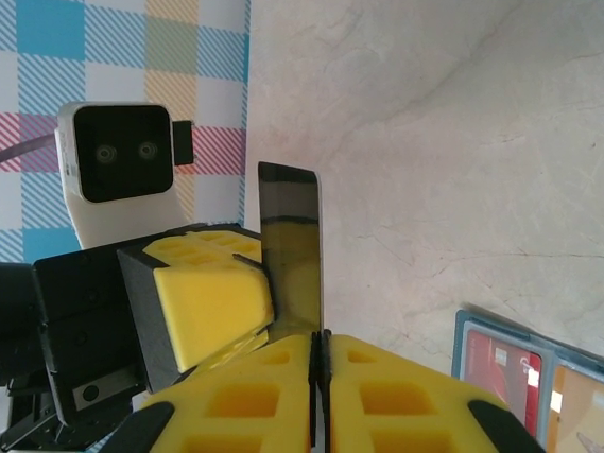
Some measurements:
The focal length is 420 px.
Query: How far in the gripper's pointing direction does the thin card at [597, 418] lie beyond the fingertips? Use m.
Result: 0.09 metres in the pointing direction.
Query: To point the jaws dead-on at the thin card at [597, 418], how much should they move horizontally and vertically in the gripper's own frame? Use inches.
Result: You'd move 6 inches right and 6 inches down.
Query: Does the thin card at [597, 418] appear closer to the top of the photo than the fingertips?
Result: No.
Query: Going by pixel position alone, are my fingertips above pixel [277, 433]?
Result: Yes.
